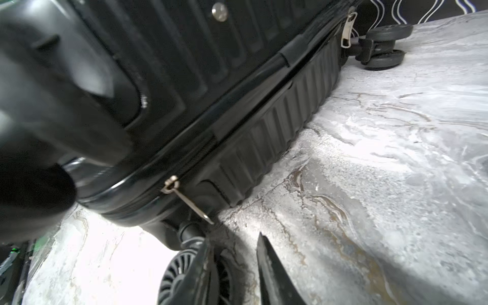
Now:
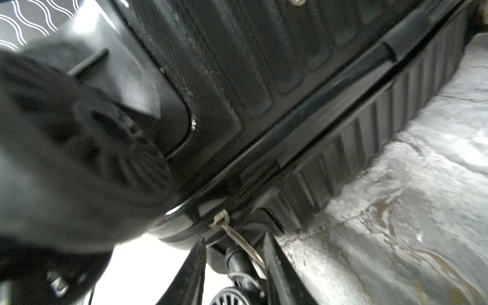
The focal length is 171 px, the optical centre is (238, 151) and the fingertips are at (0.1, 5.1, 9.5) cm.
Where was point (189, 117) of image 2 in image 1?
[139, 98]
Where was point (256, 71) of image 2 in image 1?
[193, 65]
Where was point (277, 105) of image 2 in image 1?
[211, 92]
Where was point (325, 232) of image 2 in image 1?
[260, 199]
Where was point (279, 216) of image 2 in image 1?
[223, 188]
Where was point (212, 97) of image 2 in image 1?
[158, 82]
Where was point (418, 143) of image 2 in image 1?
[318, 128]
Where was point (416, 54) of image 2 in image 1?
[305, 64]
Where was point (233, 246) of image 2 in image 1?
[185, 221]
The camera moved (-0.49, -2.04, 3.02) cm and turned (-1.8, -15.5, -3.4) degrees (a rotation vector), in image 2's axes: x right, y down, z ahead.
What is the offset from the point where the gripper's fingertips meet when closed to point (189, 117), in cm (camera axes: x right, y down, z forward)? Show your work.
Match in image 1: (139, 98)
Lens distortion: small
Without the rotation = (139, 98) rotated by (1.8, 15.5, 3.4) degrees = (196, 94)
Shift in y = 94 - 117 = -23 px
Pixels from centre = 94 - 151 = -57 px
Depth = (focal length × move down - pixels from centre × move ahead) / shift = (171 × (-2.04) - (-57) × 3.02) / (-23) = (-348.84 - (-172.14)) / (-23) = -176.7 / (-23) = 7.7 cm
Right of the camera = (x - centre x) × depth / focal length = (189 - 238) × 7.7 / 171 = -2.2 cm
Down from the camera = (y - centre y) × depth / focal length = (117 - 151) × 7.7 / 171 = -1.5 cm
From the fingertips = (right, down, depth) - fingertips = (-2.2, -1.5, 7.7) - (0.1, 5.1, 9.5) = (-2.3, -6.6, -1.8) cm
Is that point where the fingertips would close? no
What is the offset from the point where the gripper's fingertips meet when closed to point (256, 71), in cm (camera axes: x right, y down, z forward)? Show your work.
Match in image 1: (193, 65)
Lens distortion: small
Without the rotation = (193, 65) rotated by (1.8, 15.5, 3.4) degrees = (245, 60)
Shift in x = 245 - 256 = -11 px
Pixels from centre = 245 - 238 = 7 px
Depth = (focal length × move right - pixels from centre × move ahead) / shift = (171 × (-0.49) - 7 × 3.02) / (-11) = (-83.79 - 21.14) / (-11) = -104.93 / (-11) = 9.5 cm
Right of the camera ≈ 1.0 cm
Down from the camera ≈ -4.1 cm
From the fingertips = (right, down, depth) - fingertips = (1.0, -4.1, 9.5) - (0.1, 5.1, 9.5) = (0.9, -9.2, 0.0) cm
Is that point where the fingertips would close? no
